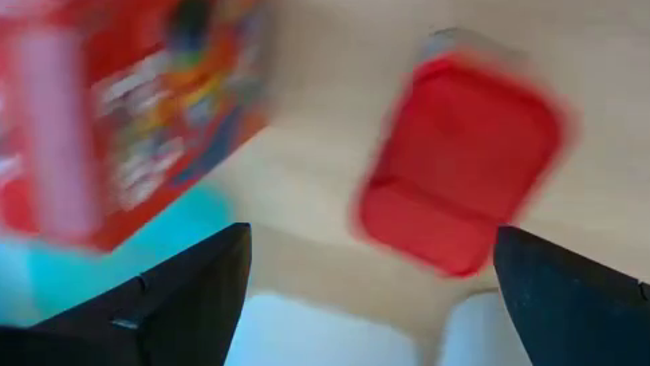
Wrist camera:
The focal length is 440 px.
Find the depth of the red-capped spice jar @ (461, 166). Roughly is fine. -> 5 in
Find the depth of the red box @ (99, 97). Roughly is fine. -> 4 in
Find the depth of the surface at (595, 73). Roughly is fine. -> 7 in
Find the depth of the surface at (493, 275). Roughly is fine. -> 9 in
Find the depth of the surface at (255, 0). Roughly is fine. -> 7 in
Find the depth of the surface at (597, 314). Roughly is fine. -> 3 in
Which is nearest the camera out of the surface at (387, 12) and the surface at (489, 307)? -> the surface at (387, 12)
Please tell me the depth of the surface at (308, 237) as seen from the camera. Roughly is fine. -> 10 in
